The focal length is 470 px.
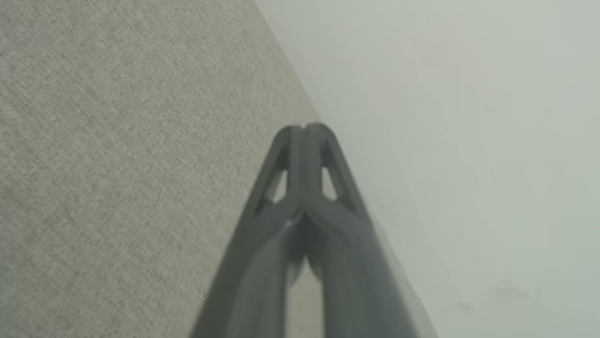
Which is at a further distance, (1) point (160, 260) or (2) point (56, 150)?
(1) point (160, 260)

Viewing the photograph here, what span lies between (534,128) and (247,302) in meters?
0.719

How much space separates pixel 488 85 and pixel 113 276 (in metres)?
0.589

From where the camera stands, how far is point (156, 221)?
8.94 inches

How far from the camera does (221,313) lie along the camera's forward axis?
7.1 cm

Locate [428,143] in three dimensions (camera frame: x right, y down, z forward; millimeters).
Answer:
(204, -40, 735)

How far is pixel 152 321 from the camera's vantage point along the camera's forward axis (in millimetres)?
216

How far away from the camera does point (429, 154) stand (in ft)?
2.456

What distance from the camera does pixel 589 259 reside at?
2.813ft

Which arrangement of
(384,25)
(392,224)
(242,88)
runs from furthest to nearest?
1. (392,224)
2. (384,25)
3. (242,88)

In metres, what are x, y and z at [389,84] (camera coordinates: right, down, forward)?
(0.132, -0.123, 0.672)

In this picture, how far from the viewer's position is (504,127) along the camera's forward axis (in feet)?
2.277

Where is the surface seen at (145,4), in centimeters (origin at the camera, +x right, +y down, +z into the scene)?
(-8.3, -9.0, 25.3)

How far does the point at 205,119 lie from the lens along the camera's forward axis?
0.904 ft

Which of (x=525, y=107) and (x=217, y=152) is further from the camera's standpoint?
(x=525, y=107)

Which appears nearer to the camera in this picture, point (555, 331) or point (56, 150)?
point (56, 150)

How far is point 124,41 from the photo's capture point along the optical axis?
0.761 feet

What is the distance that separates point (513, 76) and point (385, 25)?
0.197 meters

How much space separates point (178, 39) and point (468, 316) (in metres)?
0.939

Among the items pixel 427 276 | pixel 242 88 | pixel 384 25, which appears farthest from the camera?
pixel 427 276

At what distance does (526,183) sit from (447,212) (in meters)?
0.141

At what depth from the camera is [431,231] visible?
2.846 feet

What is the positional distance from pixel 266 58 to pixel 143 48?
5.45 inches
